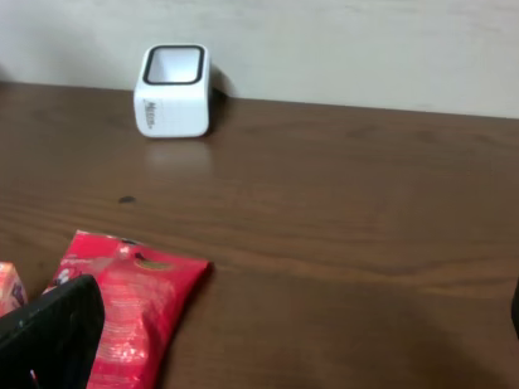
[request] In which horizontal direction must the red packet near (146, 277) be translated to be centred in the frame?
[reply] right
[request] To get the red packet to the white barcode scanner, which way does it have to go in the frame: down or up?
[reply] up
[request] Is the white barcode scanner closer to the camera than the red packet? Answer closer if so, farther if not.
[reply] farther
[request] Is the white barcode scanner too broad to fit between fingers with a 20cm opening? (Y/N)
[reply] N
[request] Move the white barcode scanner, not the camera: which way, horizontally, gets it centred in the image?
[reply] right
